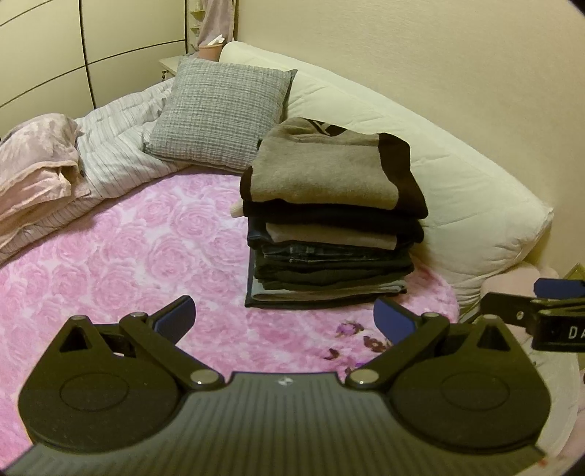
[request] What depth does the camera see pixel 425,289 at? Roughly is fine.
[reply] Its depth is about 57 cm.
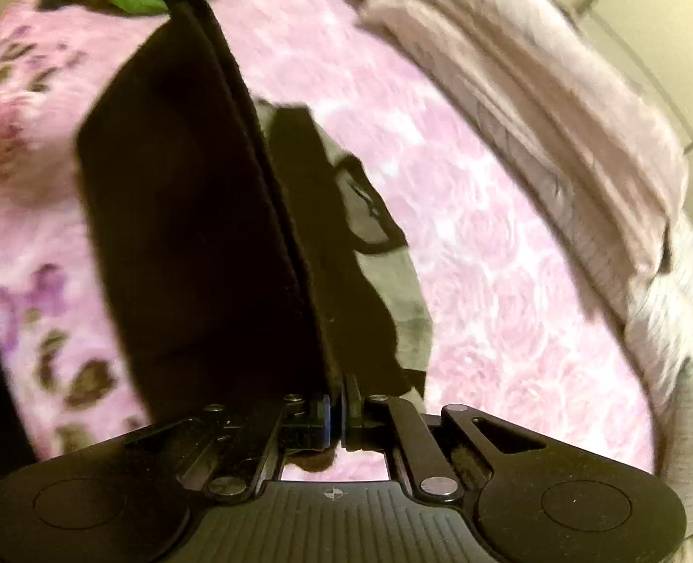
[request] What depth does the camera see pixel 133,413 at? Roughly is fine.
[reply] Its depth is about 21 cm.
